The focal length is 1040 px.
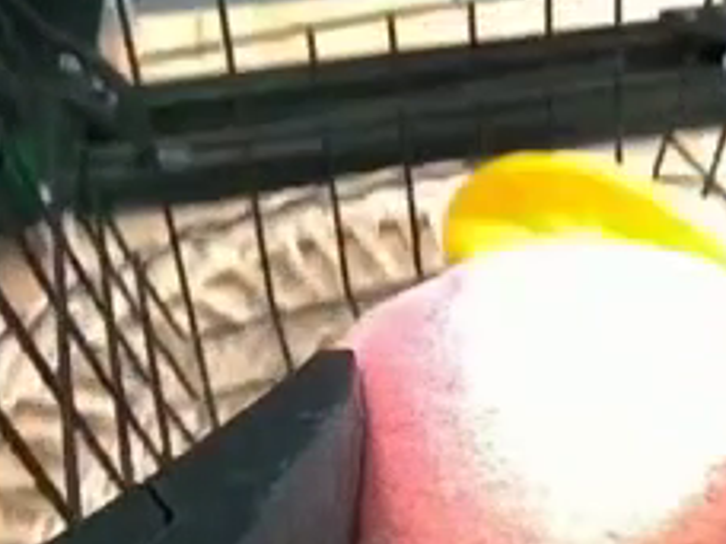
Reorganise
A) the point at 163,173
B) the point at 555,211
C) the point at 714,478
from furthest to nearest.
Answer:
the point at 163,173, the point at 555,211, the point at 714,478

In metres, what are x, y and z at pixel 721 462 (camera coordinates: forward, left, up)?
(0.091, -0.032, -0.017)

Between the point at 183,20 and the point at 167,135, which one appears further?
the point at 183,20

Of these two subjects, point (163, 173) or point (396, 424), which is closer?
point (396, 424)

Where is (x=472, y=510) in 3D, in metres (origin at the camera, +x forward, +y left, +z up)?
(0.091, -0.010, -0.021)

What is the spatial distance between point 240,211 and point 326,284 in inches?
2.34

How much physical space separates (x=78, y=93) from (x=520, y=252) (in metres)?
0.346

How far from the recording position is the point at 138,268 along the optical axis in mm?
373

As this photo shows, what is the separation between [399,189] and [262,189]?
53 millimetres

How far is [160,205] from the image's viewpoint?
0.406 meters

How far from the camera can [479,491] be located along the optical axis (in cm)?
9.2

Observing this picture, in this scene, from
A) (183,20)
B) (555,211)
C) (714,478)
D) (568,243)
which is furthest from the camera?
(183,20)

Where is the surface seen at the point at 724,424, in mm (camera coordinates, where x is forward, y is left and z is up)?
(93, -33, -14)

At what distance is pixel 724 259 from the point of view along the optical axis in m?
0.264

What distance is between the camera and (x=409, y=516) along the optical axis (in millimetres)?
94

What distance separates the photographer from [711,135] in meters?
0.422

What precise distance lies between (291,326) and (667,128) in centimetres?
18.5

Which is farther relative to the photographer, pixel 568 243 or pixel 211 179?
pixel 211 179

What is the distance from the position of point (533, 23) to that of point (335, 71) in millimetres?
102

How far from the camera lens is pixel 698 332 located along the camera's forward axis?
9.9 cm

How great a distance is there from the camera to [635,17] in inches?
18.86

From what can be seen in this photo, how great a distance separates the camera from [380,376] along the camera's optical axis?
0.103 meters

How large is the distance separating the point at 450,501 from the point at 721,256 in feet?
0.639
